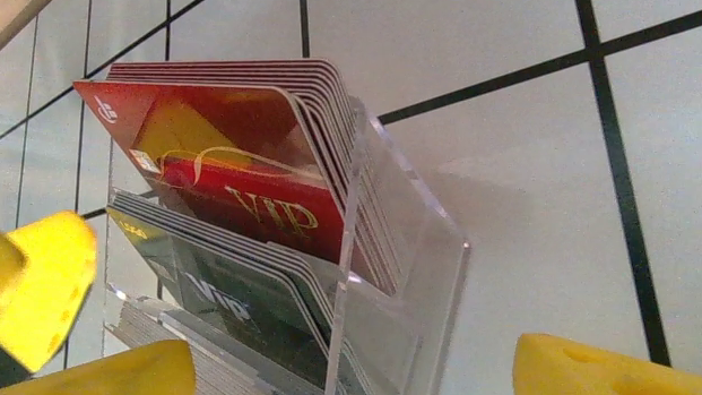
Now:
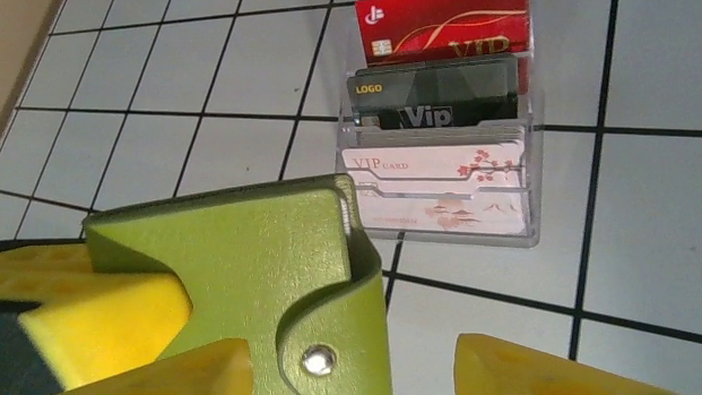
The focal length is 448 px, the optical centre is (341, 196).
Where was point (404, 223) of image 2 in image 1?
out of view
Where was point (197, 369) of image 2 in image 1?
on the gripper
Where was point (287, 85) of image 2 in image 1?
hidden
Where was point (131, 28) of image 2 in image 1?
out of view
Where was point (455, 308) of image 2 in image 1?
out of view
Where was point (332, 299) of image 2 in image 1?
out of view
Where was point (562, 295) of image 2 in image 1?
out of view
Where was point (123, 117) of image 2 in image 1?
out of view
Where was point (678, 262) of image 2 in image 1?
out of view
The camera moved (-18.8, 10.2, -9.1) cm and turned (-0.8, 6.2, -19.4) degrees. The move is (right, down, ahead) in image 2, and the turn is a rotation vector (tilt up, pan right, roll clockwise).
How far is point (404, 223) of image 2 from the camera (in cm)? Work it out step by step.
In image 1: out of view, so can't triangulate
Depth ≈ 26.3 cm
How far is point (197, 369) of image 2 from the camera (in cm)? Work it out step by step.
In image 1: it moves with the camera, so can't triangulate
Depth ≈ 7.6 cm
